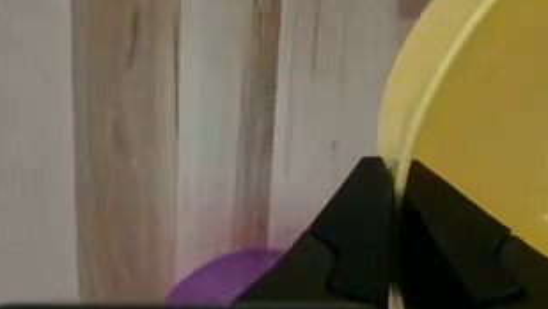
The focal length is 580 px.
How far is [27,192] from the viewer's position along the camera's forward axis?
262 millimetres

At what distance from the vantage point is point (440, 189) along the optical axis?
89mm

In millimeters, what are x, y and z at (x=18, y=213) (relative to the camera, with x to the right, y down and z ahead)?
(-109, 25, 265)

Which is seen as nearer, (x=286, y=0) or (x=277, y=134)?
(x=286, y=0)

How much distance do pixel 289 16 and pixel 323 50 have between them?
0.90 inches

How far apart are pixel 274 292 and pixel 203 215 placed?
0.22 m

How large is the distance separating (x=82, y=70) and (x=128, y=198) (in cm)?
6.1

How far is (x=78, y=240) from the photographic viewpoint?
274 mm

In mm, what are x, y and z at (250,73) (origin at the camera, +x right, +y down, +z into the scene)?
(-10, -37, 264)

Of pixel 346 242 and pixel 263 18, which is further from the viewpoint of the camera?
pixel 263 18

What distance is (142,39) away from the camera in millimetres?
250

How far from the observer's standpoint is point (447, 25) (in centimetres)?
9.5

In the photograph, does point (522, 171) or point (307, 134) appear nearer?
point (522, 171)

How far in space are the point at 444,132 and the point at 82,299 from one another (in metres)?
0.21

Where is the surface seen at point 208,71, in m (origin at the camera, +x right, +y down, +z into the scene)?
(-0.029, -0.037, 0.260)

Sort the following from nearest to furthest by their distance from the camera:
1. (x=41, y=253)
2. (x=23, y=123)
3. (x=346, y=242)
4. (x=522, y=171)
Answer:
(x=346, y=242) < (x=522, y=171) < (x=23, y=123) < (x=41, y=253)

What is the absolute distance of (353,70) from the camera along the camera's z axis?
0.27 meters

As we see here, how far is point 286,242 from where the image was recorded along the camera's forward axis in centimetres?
29.7

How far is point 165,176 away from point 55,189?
0.05 m

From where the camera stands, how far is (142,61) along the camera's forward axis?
25.3 centimetres

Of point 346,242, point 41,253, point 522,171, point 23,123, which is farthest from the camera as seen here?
point 41,253

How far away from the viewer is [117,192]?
0.887 feet
